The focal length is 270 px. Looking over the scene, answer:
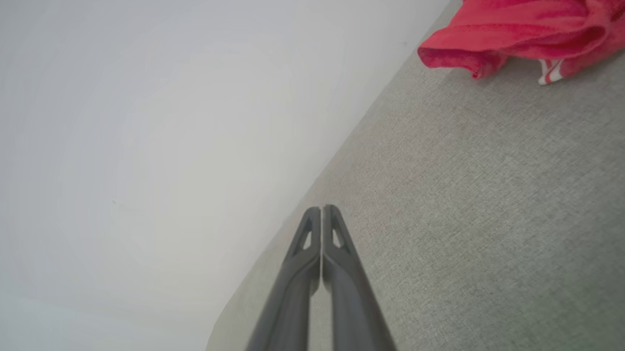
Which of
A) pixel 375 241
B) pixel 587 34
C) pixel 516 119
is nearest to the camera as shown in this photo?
pixel 587 34

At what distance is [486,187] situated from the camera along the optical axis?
0.167 meters

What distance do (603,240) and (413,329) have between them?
113mm

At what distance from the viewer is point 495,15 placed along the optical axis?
0.165m

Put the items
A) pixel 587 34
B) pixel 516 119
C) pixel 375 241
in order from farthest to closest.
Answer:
pixel 375 241
pixel 516 119
pixel 587 34

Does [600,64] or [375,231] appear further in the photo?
[375,231]

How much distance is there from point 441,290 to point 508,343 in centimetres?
4.3

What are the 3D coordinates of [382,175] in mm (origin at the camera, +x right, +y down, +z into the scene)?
(71, 1, 267)

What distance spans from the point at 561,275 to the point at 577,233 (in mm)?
22

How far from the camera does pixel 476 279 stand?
0.496 feet

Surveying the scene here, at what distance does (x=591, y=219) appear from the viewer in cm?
11.8

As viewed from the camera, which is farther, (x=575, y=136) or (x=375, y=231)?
(x=375, y=231)

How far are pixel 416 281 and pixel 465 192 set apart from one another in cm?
7.0

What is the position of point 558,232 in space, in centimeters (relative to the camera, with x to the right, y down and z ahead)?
(12.3, 2.8, 12.7)

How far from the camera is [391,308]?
0.192m

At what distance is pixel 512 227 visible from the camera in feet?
0.478

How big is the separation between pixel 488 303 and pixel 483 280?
1.2cm

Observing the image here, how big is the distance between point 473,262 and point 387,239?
73 millimetres

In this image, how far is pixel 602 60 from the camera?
137 mm

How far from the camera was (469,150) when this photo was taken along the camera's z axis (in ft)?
0.622

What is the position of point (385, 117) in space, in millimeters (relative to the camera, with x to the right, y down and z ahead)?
(89, -70, 316)

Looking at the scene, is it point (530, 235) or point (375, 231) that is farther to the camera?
point (375, 231)

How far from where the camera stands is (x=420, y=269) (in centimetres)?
18.4
